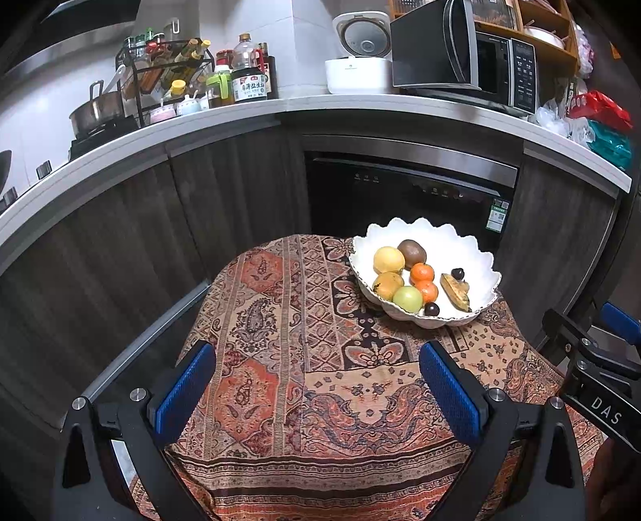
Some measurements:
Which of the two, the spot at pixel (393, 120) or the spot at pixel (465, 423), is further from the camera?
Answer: the spot at pixel (393, 120)
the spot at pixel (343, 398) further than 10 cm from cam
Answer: yes
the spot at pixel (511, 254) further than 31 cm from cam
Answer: yes
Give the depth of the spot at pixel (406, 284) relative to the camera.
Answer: approximately 44.7 cm
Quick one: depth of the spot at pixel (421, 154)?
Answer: approximately 52.8 cm
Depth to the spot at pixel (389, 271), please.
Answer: approximately 44.0 cm
